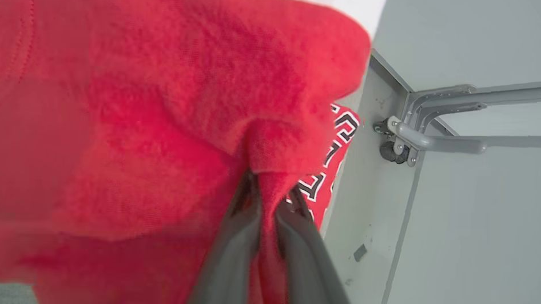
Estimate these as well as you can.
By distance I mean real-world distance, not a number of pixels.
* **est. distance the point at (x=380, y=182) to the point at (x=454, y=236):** 0.26 metres
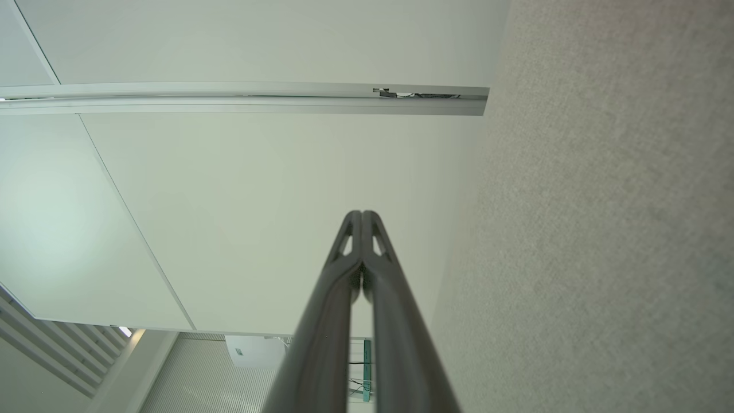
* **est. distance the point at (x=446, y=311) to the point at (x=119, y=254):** 1.07 metres
